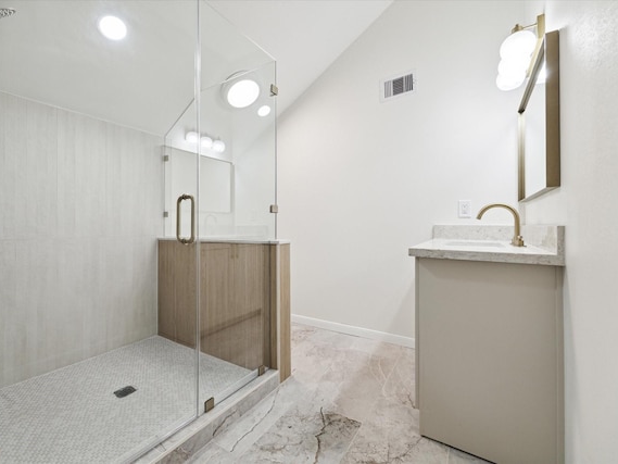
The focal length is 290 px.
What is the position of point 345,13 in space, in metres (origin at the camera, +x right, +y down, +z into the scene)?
(0.28, -1.69, 2.23)

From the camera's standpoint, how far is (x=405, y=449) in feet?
4.16

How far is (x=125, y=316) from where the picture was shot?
6.72 ft

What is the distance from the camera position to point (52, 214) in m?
1.71

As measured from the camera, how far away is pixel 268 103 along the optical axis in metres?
2.01

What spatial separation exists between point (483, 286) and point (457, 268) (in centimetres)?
11

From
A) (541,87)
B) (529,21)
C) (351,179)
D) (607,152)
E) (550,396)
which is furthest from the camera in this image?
(351,179)

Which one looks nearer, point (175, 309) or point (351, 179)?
point (175, 309)

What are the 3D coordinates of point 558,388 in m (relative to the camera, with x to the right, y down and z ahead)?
(0.91, 0.57, 1.08)

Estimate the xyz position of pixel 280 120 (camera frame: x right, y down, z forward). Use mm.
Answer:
(-303, -1166, 2970)

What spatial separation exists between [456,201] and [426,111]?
738 mm

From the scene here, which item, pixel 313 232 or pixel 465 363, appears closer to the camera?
pixel 465 363

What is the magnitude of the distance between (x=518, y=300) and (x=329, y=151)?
1.95 metres

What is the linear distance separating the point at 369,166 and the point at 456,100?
0.77 m

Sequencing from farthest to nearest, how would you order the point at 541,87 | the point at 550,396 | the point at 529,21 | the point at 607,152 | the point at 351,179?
the point at 351,179 → the point at 529,21 → the point at 541,87 → the point at 550,396 → the point at 607,152

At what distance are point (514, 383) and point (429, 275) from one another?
50 cm

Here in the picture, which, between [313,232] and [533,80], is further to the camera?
[313,232]

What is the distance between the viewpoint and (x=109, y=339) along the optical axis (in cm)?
197

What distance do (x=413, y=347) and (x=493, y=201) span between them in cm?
123

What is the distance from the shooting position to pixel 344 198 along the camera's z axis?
8.59 feet

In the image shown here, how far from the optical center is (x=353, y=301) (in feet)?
8.48

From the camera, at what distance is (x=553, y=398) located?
1.10m

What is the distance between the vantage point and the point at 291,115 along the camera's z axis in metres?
2.91
